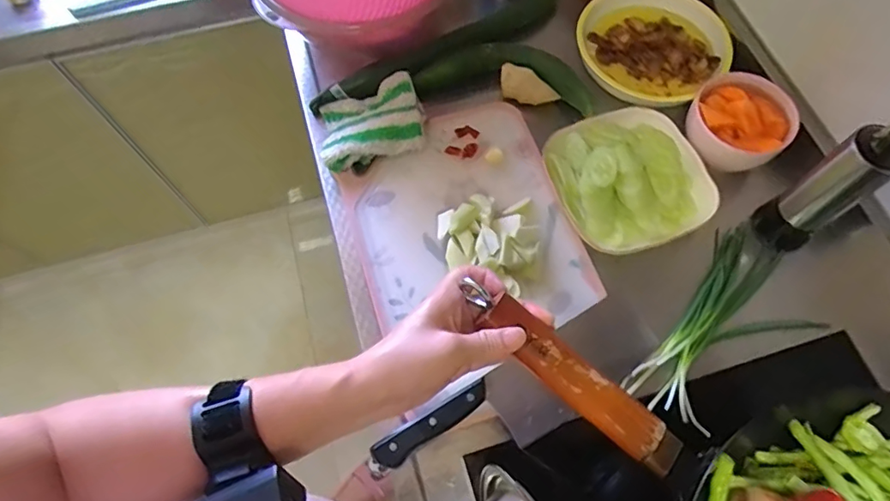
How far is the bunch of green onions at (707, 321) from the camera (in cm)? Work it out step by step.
Edge pixels: (782, 257), (647, 405)
Physical size: about 21.6 cm
Size in the image = sqrt((782 - 647)^2 + (405 - 257)^2) = 200 px
Focal length: about 520 px
Distance = focal length * physical size / size in the image = 520 * 21.6 / 200 = 56.2 cm
